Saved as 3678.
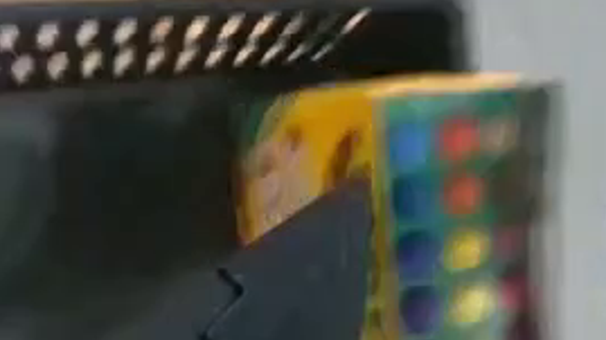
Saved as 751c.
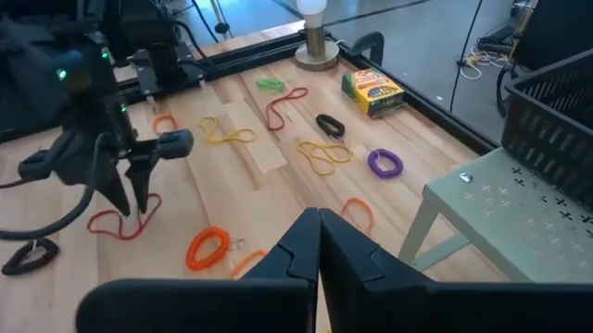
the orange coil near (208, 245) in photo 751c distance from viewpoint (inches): 14
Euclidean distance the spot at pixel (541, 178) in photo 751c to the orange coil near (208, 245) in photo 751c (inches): 13
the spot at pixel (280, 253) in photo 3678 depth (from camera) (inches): 3
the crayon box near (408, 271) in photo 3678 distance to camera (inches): 4
